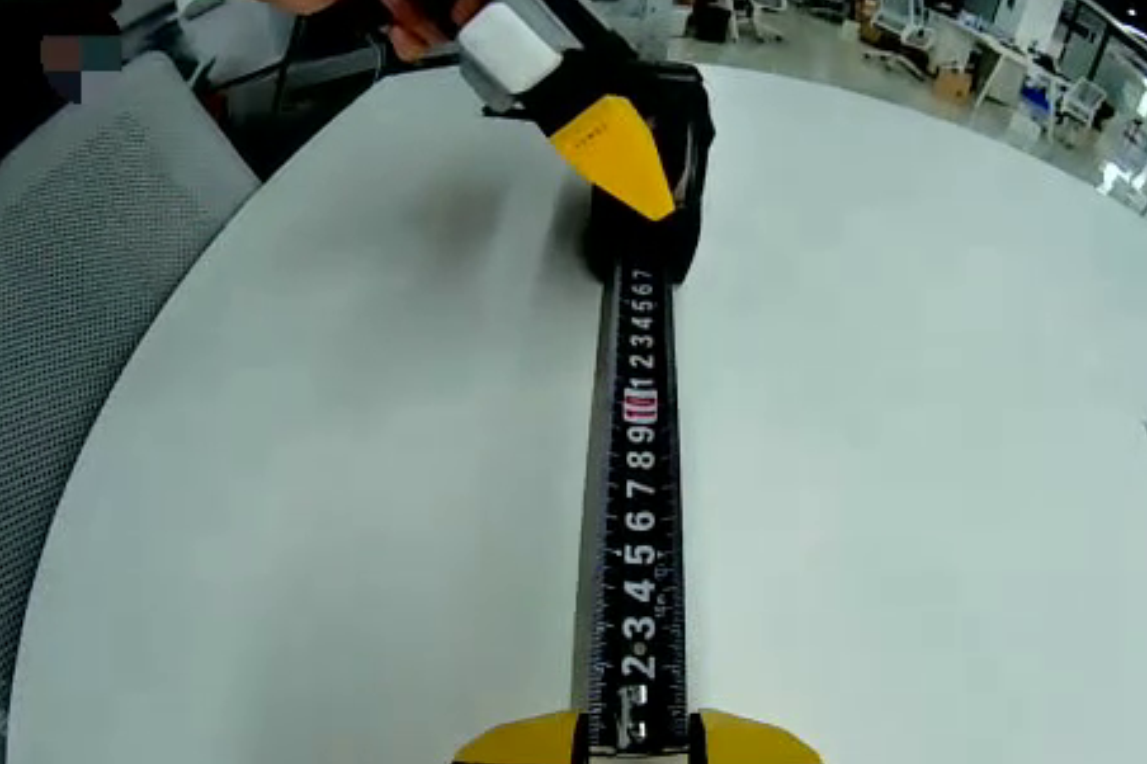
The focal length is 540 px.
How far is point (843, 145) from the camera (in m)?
0.320
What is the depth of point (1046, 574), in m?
0.146
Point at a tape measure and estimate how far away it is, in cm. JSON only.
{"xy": [640, 638], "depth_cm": 12.2}
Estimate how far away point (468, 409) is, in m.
0.169
